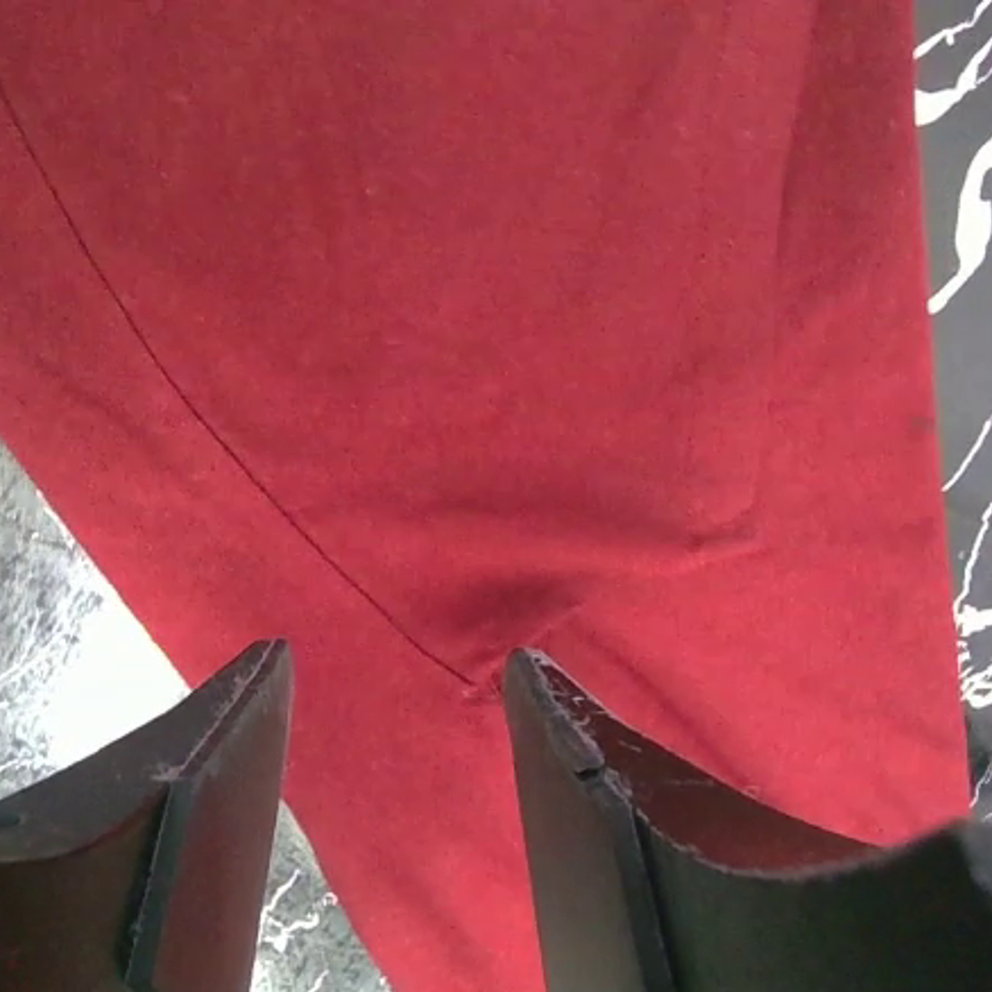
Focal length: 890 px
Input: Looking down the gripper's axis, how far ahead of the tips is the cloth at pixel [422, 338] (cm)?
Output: Around 9.9 cm forward.
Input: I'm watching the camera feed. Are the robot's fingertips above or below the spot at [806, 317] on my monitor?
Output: The robot's fingertips appear below the spot at [806, 317] in the camera image.
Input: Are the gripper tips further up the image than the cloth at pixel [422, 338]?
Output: No.
